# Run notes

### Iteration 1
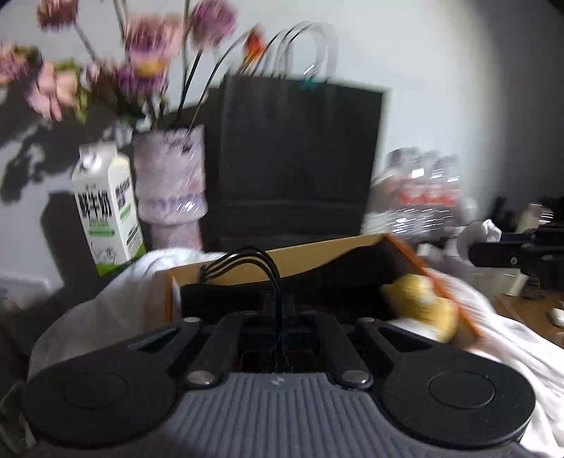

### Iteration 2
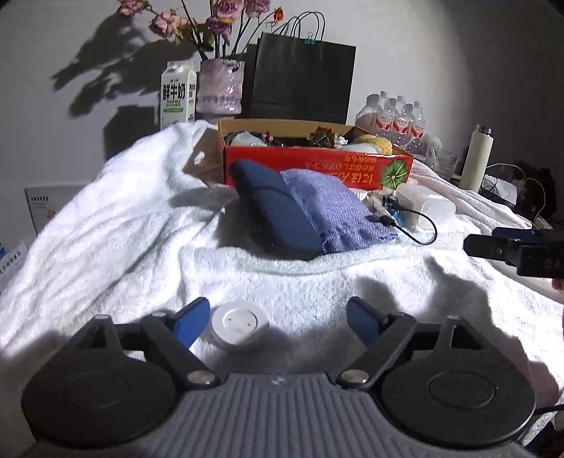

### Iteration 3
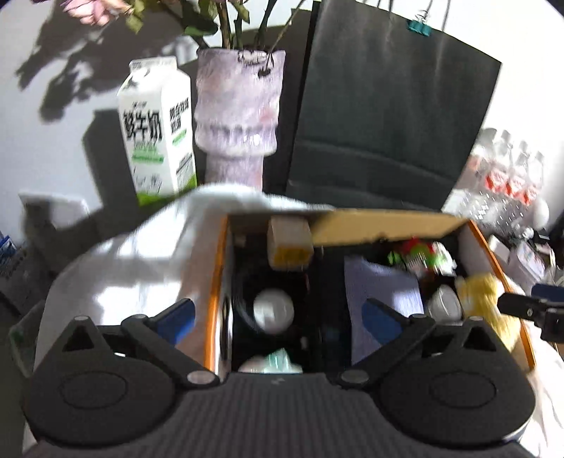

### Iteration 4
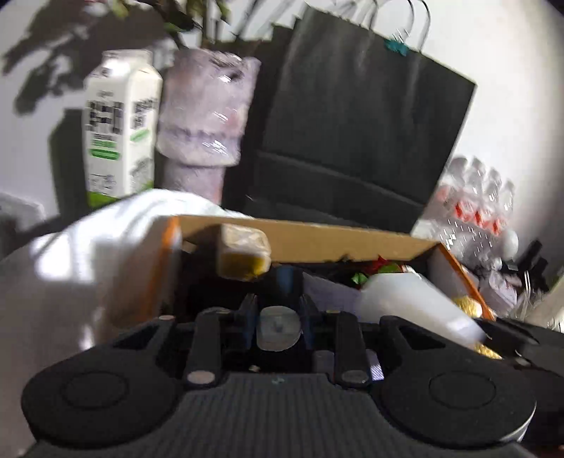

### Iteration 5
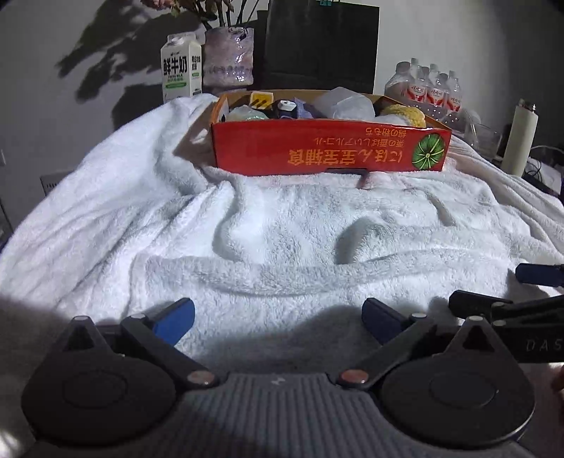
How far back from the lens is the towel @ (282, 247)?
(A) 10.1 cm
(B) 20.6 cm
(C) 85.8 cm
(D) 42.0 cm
(B)
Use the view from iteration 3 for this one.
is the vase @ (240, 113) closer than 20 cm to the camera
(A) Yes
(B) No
(B)
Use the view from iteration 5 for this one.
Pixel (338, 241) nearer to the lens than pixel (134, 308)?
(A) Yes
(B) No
(B)
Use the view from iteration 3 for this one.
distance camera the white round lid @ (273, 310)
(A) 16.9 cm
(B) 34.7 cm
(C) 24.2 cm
(C)
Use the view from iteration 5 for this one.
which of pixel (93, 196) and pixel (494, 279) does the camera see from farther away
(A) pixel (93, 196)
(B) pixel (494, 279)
(A)
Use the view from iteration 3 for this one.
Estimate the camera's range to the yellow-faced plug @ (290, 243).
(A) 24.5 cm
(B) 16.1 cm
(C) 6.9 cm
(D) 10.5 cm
(A)
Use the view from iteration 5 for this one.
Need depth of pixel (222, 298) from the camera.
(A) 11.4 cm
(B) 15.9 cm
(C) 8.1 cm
(B)
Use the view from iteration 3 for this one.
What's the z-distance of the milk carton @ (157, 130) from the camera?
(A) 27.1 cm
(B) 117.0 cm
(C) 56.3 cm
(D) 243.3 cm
(A)
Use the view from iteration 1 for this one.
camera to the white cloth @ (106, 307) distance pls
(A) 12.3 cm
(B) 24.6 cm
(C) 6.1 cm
(B)
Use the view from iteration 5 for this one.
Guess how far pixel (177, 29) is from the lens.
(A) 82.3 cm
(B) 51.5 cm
(B)
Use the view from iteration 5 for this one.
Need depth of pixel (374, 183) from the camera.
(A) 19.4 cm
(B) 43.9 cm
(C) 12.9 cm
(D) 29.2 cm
(D)
